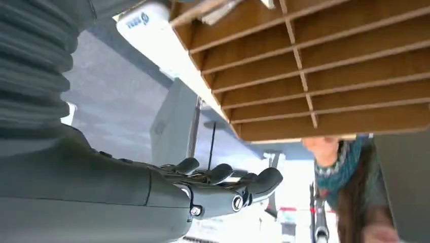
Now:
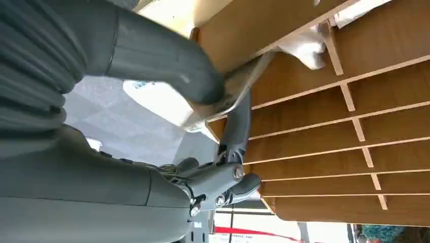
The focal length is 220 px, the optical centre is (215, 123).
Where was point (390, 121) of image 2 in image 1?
[319, 53]
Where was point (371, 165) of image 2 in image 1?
[306, 88]
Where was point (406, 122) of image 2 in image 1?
[328, 53]
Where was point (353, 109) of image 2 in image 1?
[294, 41]
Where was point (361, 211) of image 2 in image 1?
[300, 130]
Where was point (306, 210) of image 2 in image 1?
[262, 133]
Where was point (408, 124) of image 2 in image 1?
[329, 55]
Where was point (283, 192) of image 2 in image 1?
[245, 117]
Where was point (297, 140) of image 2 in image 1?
[257, 70]
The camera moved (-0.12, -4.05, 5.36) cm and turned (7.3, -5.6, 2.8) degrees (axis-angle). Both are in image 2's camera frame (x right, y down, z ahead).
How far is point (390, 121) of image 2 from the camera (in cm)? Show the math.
Same point in image 1: (319, 53)
Lens distortion: small
Corrected for the turn = (319, 53) rotated by (-7.3, 5.6, -2.8) degrees = (340, 75)
Parallax in x = 340 - 390 = -50 px
Pixels from centre = 340 - 215 = 125 px
Depth = (focal length · move right - pixels from centre · move ahead) / parallax = (220 · (-0.12) - 125 · 5.36) / (-50) = (-26.4 - 670) / (-50) = -696.4 / (-50) = 13.9 cm
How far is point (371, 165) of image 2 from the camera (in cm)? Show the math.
Same point in image 1: (306, 88)
Lens distortion: small
Corrected for the turn = (306, 88) rotated by (-7.3, 5.6, -2.8) degrees = (330, 110)
Parallax in y = 110 - 165 = -55 px
Pixels from centre = 110 - 123 = -13 px
Depth = (focal length · move down - pixels from centre · move ahead) / parallax = (220 · (-4.05) - (-13) · 5.36) / (-55) = (-891 - (-69.68)) / (-55) = -821.32 / (-55) = 14.9 cm
